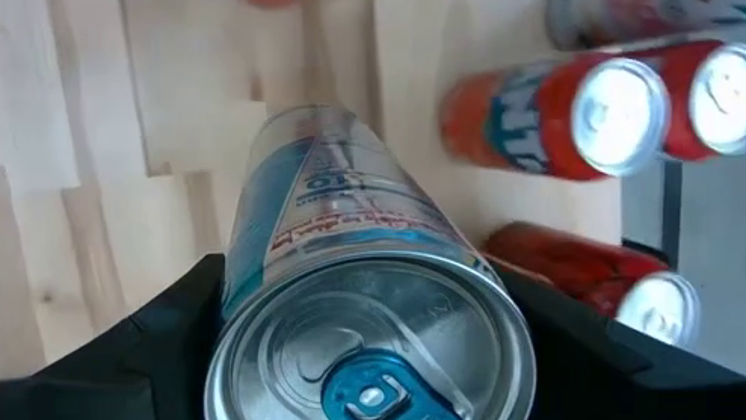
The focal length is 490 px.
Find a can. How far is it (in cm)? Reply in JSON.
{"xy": [564, 118], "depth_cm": 22.9}
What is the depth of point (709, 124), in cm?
24.6
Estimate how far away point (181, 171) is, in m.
0.346
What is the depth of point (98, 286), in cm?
34.2
